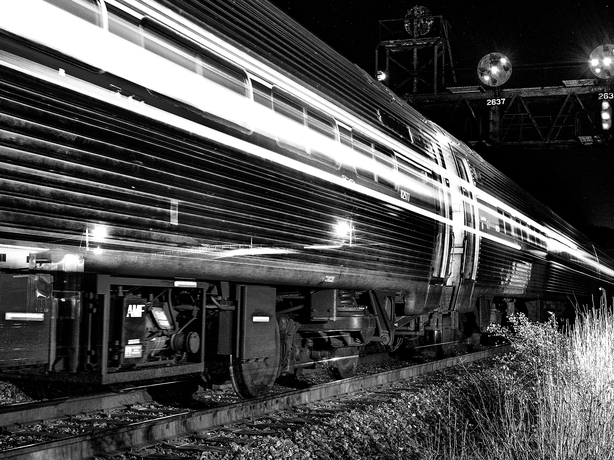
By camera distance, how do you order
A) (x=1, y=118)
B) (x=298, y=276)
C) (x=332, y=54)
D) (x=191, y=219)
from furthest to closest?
(x=332, y=54), (x=298, y=276), (x=191, y=219), (x=1, y=118)

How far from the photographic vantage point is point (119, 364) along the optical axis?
17.2 ft

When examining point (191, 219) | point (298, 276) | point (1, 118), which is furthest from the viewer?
point (298, 276)

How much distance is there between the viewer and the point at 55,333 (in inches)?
193

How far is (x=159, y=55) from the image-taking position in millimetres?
4747

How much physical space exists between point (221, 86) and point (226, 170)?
58cm

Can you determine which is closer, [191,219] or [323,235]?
[191,219]

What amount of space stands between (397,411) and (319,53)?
3.50 metres

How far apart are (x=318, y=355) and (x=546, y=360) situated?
7.79 feet

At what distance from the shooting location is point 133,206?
465cm

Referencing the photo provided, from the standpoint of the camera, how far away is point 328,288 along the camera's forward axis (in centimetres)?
744

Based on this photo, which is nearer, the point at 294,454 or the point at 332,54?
the point at 294,454

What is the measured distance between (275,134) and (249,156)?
45cm

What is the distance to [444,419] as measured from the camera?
7.38 m

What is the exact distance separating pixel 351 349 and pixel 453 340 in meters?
4.14

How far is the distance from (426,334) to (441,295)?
2652 mm

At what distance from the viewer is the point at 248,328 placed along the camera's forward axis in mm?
6529

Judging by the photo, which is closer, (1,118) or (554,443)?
(1,118)

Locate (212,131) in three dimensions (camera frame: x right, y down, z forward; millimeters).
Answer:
(-630, -658, 5271)

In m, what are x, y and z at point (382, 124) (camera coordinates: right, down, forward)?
(0.82, -1.16, 8.60)

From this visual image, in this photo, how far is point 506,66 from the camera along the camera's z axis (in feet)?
70.1

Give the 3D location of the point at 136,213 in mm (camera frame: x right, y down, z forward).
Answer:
(-1011, -95, 4669)

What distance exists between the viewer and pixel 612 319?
9.45 metres
